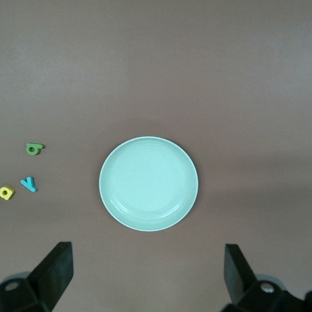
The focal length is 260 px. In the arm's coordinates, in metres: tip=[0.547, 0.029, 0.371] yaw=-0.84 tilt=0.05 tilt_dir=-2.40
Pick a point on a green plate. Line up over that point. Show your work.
Green plate: at (149, 183)
Going straight down, the gripper lands at: (160, 155)
Error right in the picture ≈ -0.025 m
Error up in the picture ≈ -0.059 m
Picture right, in the arm's axes = (cos(yaw), sin(yaw)) = (cos(-0.84), sin(-0.84)) = (0.667, -0.745)
Picture up, in the arm's axes = (-sin(yaw), cos(yaw)) = (0.745, 0.667)
Move = error right * picture right + error up * picture up = -0.025 * (0.667, -0.745) + (-0.059) * (0.745, 0.667) = (-0.061, -0.021) m
Target = tip + move = (0.547, 0.029) + (-0.061, -0.021) = (0.486, 0.008) m
Length of the move = sqrt((-0.061)^2 + (-0.021)^2) = 0.065 m
Lined up to begin with (within 0.02 m)? 0.065 >= 0.02, so no
